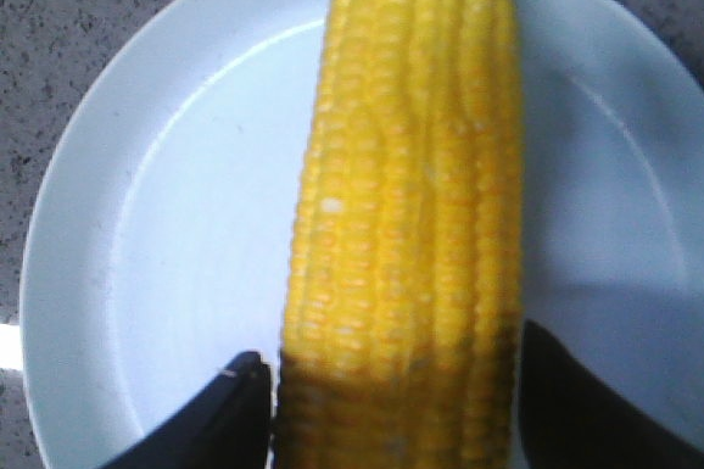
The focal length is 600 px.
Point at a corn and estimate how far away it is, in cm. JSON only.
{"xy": [402, 314], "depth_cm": 9.9}
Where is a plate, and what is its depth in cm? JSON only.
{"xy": [155, 253], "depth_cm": 17.6}
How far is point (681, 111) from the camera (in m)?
0.128
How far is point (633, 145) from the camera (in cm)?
13.9
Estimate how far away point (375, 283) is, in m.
0.101
